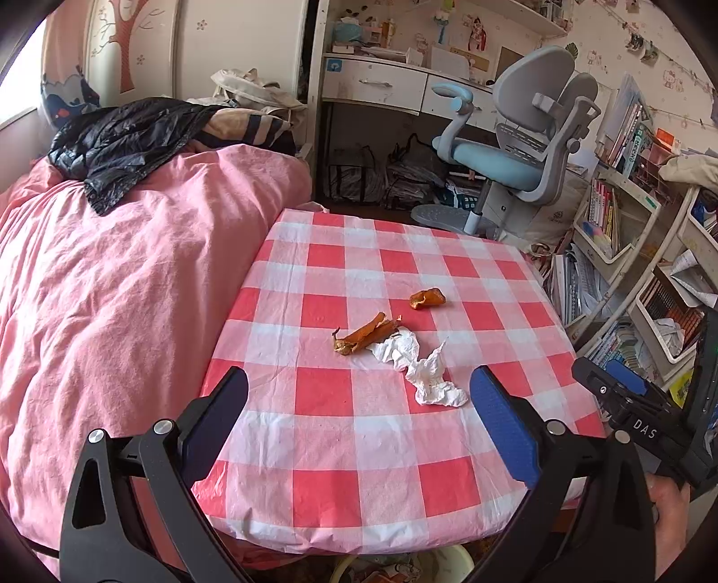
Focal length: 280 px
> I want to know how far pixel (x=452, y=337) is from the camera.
33.2 cm
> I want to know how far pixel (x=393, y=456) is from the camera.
21.8 cm
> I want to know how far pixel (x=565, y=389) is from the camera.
27.8 cm
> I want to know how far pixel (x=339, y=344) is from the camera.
28.6 cm
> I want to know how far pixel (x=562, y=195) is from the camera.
74.6 cm
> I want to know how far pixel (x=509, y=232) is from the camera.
97.6 cm
